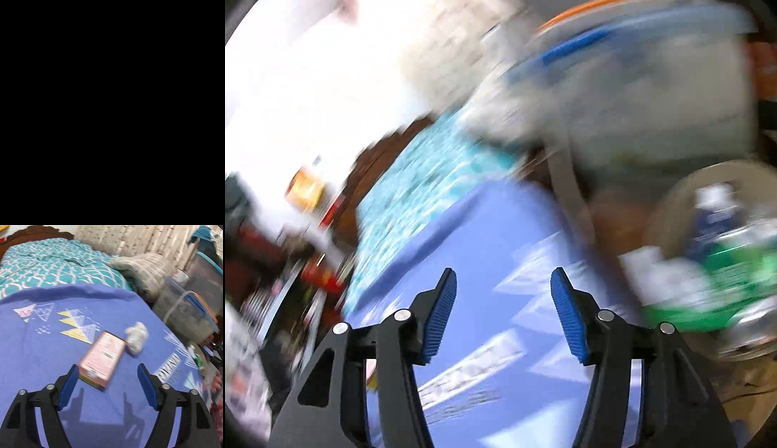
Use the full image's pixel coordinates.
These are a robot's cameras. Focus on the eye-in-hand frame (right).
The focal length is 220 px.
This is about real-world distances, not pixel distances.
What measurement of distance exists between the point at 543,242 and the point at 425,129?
90.28 inches

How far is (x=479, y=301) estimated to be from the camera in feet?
0.923

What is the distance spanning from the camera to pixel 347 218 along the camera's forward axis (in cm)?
190.2

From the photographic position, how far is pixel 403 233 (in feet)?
2.815

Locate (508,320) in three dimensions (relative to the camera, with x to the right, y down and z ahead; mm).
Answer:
(9, 108, 228)

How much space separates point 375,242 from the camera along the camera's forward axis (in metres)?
1.054

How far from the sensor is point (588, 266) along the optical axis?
0.205 m

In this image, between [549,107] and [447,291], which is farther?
[549,107]

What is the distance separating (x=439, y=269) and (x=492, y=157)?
39.9 centimetres

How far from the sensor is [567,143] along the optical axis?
0.476 m

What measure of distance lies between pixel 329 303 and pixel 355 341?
2.387 metres

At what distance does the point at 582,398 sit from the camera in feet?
0.393

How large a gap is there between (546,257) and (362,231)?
1.935 metres

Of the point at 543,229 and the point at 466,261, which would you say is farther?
the point at 466,261

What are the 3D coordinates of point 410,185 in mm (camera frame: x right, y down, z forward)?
(-639, -266, 1438)

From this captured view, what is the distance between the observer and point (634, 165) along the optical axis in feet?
1.179

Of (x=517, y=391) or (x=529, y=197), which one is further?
(x=529, y=197)
